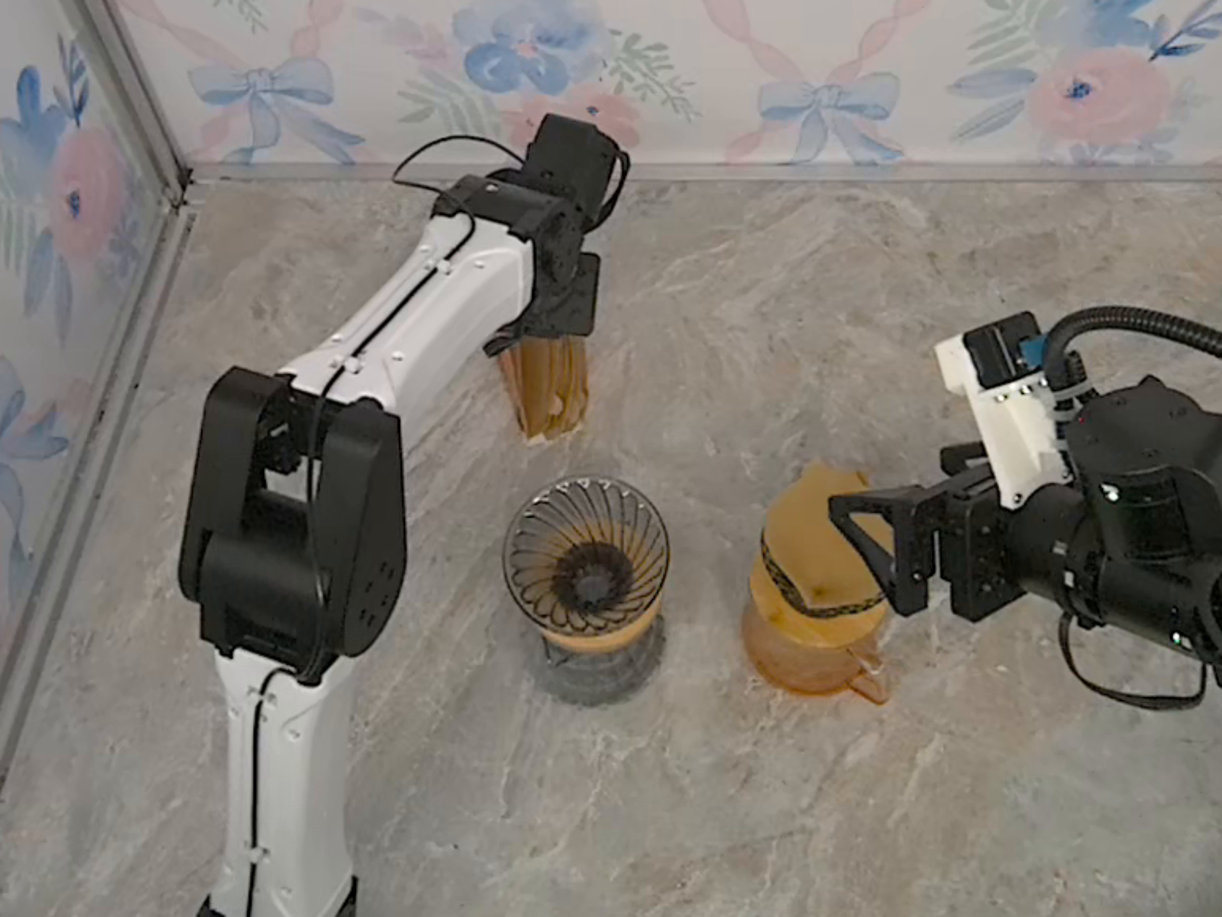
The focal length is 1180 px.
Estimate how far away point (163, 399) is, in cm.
106.4
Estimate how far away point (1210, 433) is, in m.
0.489
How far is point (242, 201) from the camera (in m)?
1.228
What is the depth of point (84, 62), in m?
1.123
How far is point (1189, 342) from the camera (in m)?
0.469
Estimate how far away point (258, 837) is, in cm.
61.5
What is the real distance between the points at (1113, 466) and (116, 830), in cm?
73.2
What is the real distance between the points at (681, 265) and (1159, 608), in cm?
70.2
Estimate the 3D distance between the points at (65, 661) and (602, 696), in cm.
41.8
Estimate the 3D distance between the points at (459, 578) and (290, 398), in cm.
42.7
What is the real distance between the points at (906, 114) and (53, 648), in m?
0.925
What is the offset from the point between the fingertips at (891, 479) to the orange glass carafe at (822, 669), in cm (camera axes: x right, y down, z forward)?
-1.3, 17.7, 20.9
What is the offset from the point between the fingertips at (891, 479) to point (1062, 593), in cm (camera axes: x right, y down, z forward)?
6.0, 3.7, -12.0
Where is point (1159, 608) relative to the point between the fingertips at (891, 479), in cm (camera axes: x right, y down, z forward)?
8.8, 3.3, -16.4
